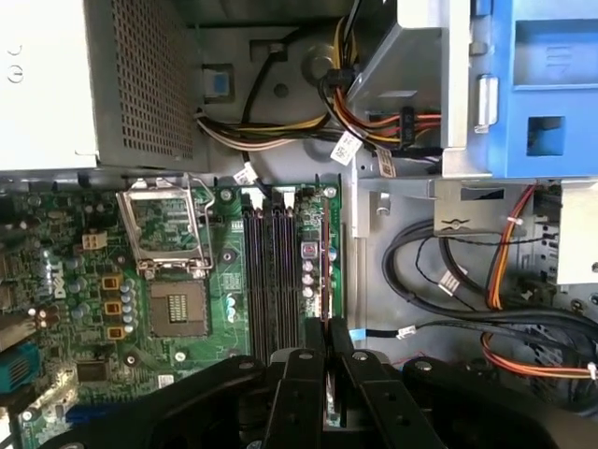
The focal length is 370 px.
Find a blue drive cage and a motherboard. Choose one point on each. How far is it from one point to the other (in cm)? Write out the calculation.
Blue drive cage: pixel (540, 58), depth ≈ 10.5 cm
Motherboard: pixel (121, 323), depth ≈ 26.3 cm
Difference across the image ≈ 22.9 cm
Depth difference = 26.3 - 10.5 = 15.8 cm
Total distance = √(difference across the image² + depth difference²) = √(22.9² + 15.8²) = 27.8 cm
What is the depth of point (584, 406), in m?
0.197
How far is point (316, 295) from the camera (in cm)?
25.9
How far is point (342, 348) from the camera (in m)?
0.130
